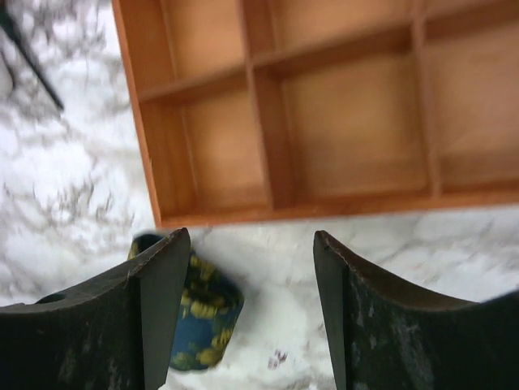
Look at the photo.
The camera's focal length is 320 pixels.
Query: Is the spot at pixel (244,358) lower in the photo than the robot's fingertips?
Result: Yep
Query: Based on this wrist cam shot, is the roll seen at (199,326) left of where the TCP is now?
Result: Yep
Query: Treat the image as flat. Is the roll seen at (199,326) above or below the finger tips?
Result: Below
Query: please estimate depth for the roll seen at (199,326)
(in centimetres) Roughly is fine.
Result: 21 cm
